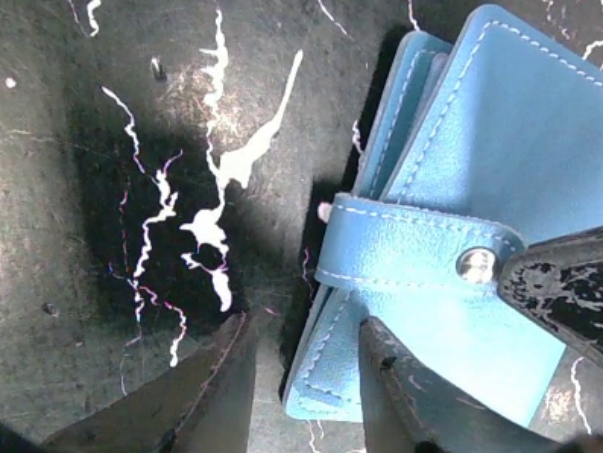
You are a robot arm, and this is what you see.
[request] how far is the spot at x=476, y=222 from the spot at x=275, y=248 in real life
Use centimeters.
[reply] That's roughly 4.9 cm.
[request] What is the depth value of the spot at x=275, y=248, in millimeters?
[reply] The spot at x=275, y=248 sits about 149 mm away.
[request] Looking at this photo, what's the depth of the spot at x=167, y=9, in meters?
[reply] 0.127 m, roughly.
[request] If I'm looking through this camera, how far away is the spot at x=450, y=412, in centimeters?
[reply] Close to 8.4 cm.
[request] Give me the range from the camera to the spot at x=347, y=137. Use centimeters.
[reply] Close to 14.8 cm.
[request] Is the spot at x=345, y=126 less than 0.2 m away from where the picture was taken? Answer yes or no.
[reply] Yes.
